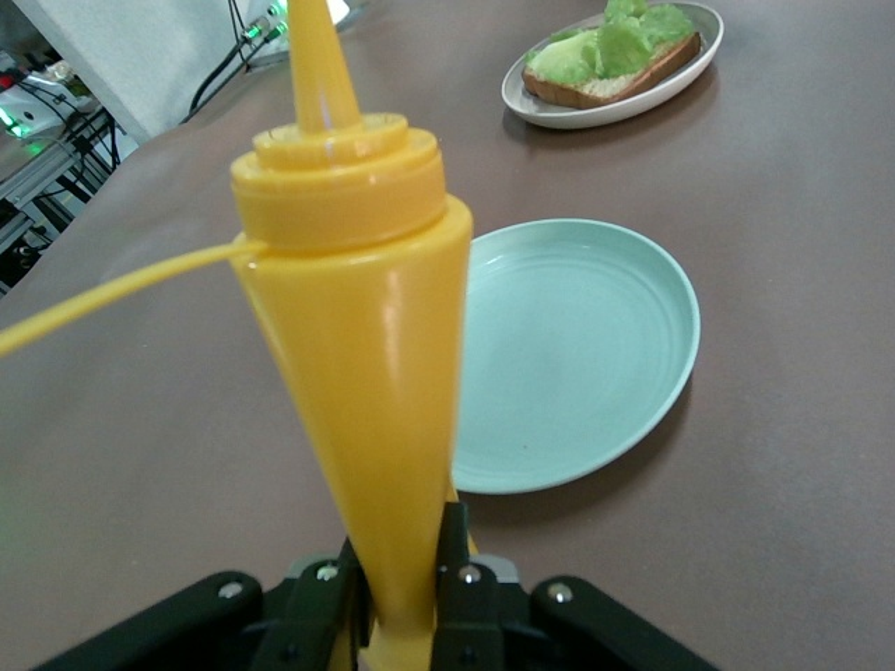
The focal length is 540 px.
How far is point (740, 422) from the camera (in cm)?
25.7
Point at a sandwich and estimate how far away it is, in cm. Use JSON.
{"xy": [597, 66], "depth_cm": 47.2}
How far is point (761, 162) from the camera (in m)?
0.367
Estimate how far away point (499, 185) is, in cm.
46.5
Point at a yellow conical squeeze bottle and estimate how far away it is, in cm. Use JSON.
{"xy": [355, 290], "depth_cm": 7.9}
